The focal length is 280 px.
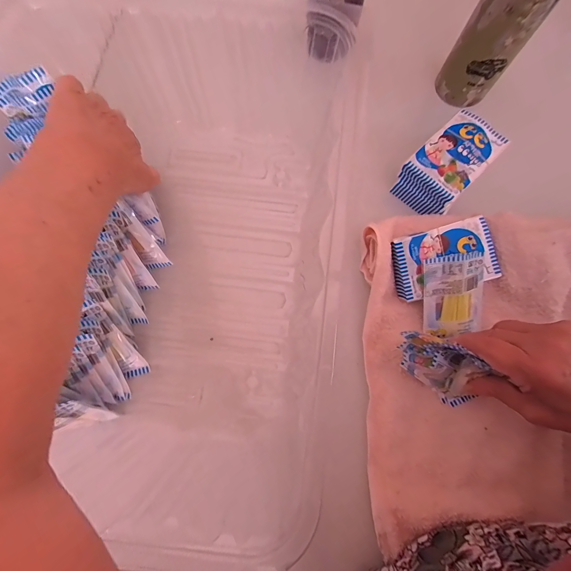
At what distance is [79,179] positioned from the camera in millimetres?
185

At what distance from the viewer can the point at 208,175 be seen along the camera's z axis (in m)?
0.363

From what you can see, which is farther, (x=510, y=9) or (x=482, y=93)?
(x=482, y=93)

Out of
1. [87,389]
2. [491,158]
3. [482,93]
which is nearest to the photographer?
[87,389]

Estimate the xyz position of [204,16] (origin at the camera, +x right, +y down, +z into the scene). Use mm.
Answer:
(-76, -252, 264)

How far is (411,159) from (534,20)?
170mm

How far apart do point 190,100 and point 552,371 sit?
44.1 centimetres

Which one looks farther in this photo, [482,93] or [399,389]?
[482,93]

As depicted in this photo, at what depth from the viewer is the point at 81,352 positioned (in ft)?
0.823

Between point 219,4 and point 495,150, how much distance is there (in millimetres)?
322

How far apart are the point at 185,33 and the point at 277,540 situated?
425mm

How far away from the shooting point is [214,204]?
13.91 inches

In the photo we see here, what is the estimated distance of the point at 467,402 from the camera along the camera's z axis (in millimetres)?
301

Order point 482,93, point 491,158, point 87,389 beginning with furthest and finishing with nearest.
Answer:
1. point 482,93
2. point 491,158
3. point 87,389

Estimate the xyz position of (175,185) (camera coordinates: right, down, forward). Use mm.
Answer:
(-138, -126, 354)

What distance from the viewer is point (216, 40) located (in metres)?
0.282

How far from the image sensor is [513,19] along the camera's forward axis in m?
0.286

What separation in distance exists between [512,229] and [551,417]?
0.614 ft

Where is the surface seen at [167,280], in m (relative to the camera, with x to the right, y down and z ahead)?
(-0.141, -0.006, 0.336)

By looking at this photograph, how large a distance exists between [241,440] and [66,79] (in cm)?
38.3

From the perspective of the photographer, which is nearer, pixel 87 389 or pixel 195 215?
pixel 87 389

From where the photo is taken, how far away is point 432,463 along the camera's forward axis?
29.3 cm

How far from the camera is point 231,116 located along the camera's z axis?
0.360 meters
